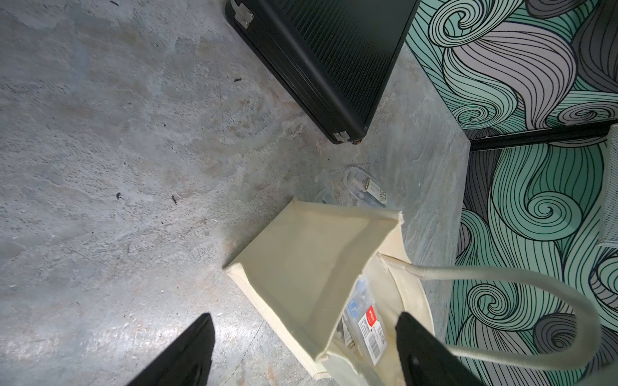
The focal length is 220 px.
- How far sideways must you move the gripper to be aligned with the canvas bag @ [355, 236]? Give it in inches.
- 1.7in to the right
- 2.7in forward along the gripper axis — would that still leave it short of the canvas bag @ [355, 236]? (yes/no)
- Yes
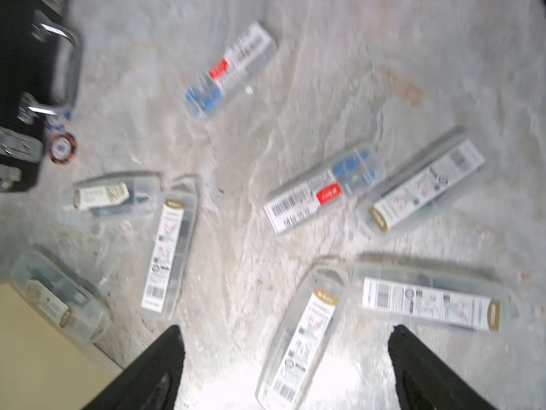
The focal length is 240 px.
- How far sideways must you move the gripper to be aligned with the black briefcase @ [0, 32]? Give it in inches.
- 12.9in to the left
- 6in forward along the gripper axis — would that still leave it short of the black briefcase @ [0, 32]? (yes/no)
- Yes
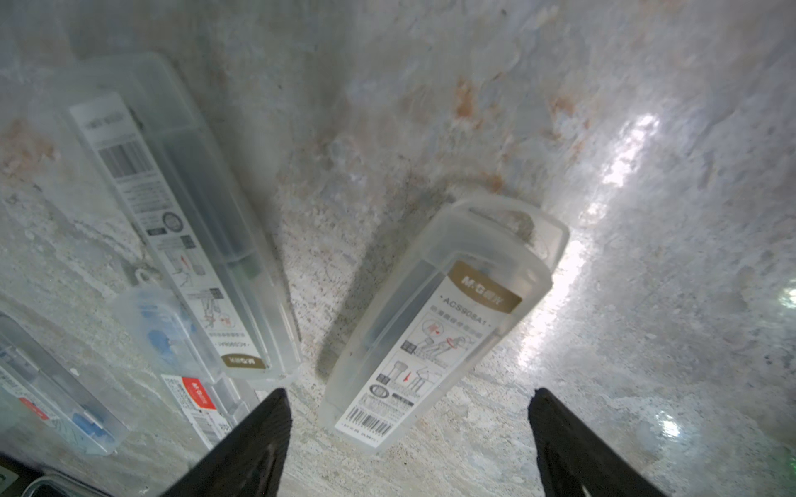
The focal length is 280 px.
- How far sideways must you move the gripper to be aligned with the handle @ [551, 233]? Give it in inches.
- 2.0in to the right
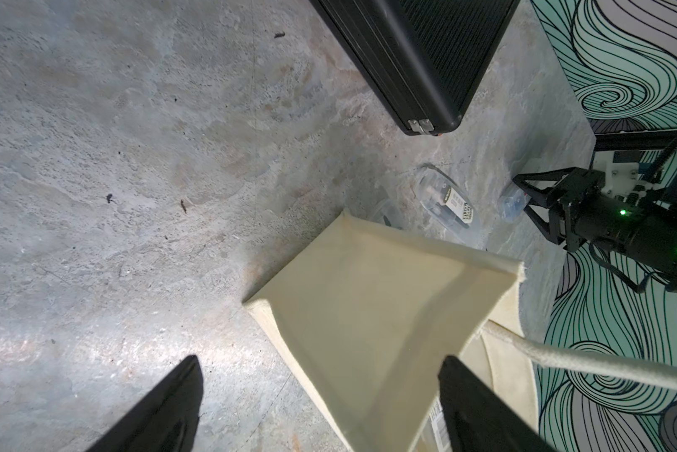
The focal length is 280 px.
- How far sideways must you move the gripper to be aligned with the barcode label @ [455, 202]? Give it in inches.
- 6.7in to the right
